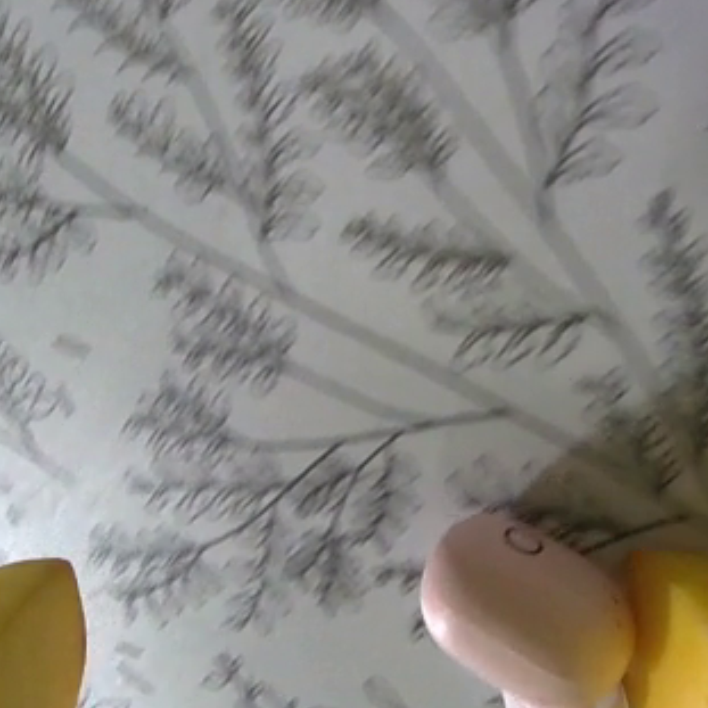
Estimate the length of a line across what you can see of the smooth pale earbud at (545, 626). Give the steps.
Real span: about 1.6 cm
Edge pixels: (484, 679), (605, 575)
Span in pixels = sqrt((605 - 484)^2 + (679 - 575)^2) = 160 px
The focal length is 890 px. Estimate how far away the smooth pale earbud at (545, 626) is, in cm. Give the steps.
Distance from the camera = focal length * real span / span in pixels = 890 * 1.6 / 160 = 8.9 cm
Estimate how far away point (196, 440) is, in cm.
11.0
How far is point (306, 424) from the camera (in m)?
0.103
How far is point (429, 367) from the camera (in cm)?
9.6
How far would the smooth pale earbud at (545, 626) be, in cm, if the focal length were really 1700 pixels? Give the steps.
Distance from the camera = focal length * real span / span in pixels = 1700 * 1.6 / 160 = 17.0 cm
